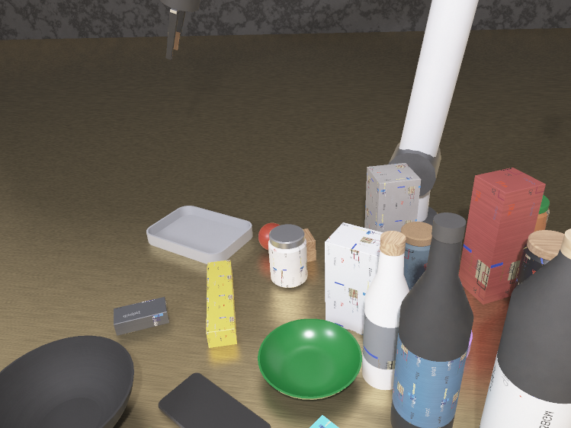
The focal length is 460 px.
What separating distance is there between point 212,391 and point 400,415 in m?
0.254

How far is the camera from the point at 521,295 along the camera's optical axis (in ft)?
1.417

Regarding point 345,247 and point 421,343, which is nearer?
point 421,343

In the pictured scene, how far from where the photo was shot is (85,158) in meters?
1.444

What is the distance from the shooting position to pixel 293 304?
31.63 inches

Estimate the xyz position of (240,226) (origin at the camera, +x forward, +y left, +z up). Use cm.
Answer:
(102.3, 9.9, -2.8)

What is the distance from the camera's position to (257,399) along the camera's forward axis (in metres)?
0.638

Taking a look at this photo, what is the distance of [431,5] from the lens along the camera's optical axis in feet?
2.501

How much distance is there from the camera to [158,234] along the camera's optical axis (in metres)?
1.019

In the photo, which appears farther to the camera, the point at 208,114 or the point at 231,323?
the point at 208,114

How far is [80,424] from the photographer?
24.15 inches

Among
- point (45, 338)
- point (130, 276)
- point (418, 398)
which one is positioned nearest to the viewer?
point (418, 398)

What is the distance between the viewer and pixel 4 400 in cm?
61.2

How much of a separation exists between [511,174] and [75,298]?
0.779 metres

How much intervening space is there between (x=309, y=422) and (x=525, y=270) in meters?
0.379

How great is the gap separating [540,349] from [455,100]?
153.2 centimetres

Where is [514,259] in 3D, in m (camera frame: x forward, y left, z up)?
(0.748, -0.371, -0.074)
